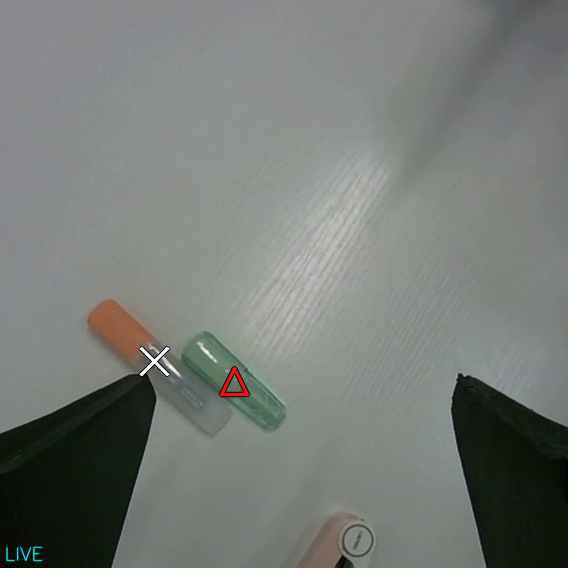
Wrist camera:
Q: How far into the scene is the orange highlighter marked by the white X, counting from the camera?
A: 36.3 centimeters
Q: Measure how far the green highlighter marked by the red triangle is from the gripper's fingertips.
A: 22.4 centimeters
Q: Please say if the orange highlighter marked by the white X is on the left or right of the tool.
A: left
